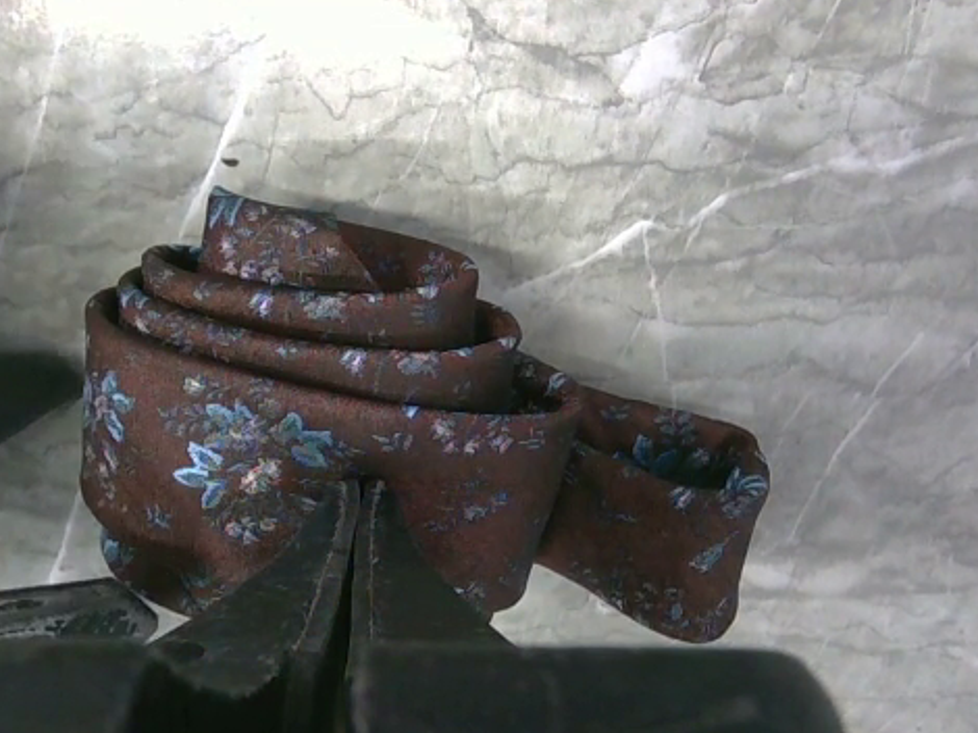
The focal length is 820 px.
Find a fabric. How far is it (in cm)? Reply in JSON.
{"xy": [298, 352], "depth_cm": 13.4}
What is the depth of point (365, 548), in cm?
10.8
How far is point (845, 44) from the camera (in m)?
0.143
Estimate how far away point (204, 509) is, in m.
0.145
